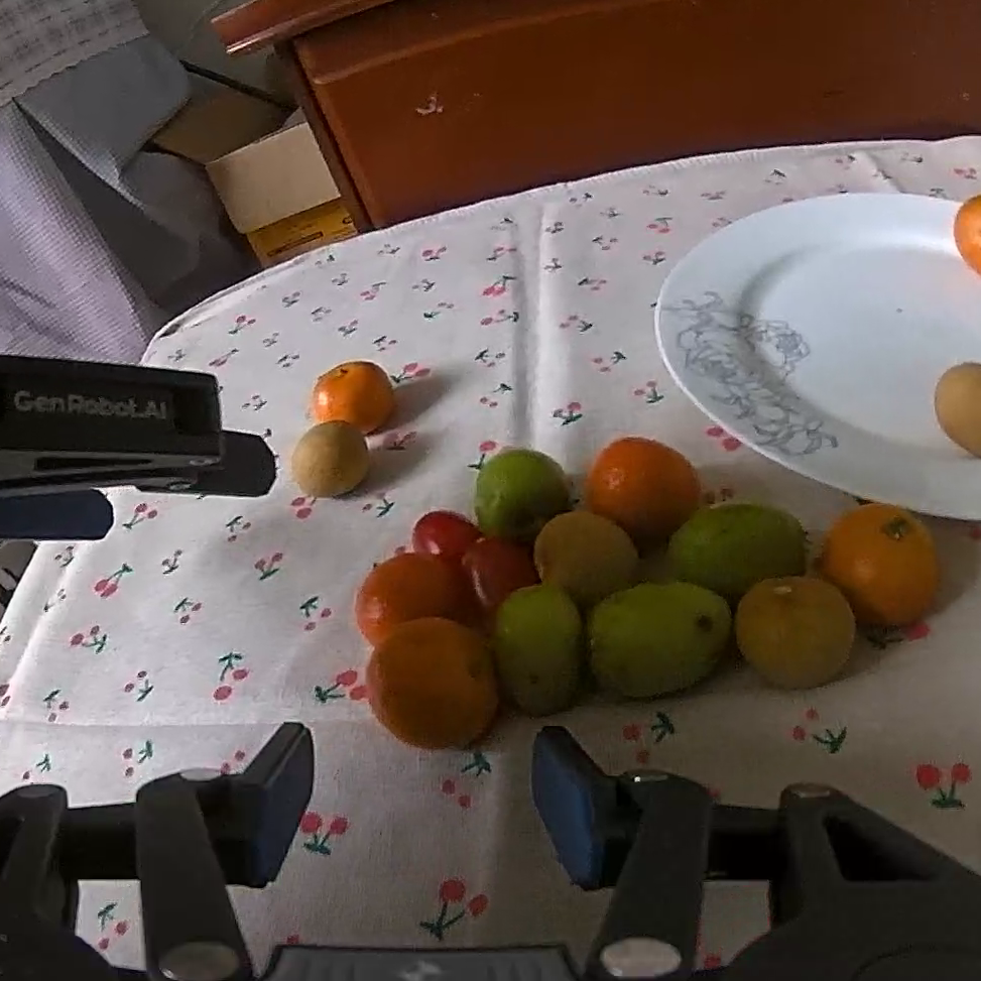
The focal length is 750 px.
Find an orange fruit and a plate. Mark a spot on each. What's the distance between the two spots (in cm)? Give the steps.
Orange fruit: pixel (431, 677), depth ~ 17.5 cm
Plate: pixel (812, 326), depth ~ 24.3 cm
Offset in the image plane ~ 18.4 cm
Depth offset = 24.3 - 17.5 = 6.8 cm
Distance = sqrt(offset in the image plane**2 + depth offset**2) = sqrt(18.4**2 + 6.8**2) = 19.6 cm
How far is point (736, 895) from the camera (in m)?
0.134
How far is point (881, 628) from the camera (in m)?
0.163
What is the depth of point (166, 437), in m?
0.154
